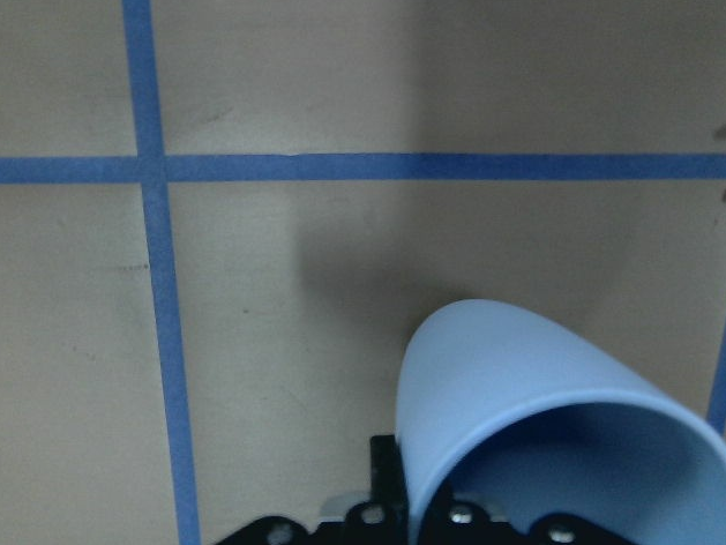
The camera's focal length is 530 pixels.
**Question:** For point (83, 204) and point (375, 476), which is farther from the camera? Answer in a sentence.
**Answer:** Out of point (83, 204) and point (375, 476), the one further from the camera is point (83, 204).

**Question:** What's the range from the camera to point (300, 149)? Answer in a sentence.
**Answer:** Point (300, 149) lies at roughly 8.0 inches from the camera.

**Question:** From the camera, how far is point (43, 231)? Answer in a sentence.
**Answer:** From where the picture was taken, point (43, 231) is about 8.2 inches away.

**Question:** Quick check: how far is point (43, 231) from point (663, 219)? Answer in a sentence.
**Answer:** Taking depth into account, point (43, 231) and point (663, 219) are 9.6 inches apart.

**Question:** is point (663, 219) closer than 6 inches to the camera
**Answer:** nope

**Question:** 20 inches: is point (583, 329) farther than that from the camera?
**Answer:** nope

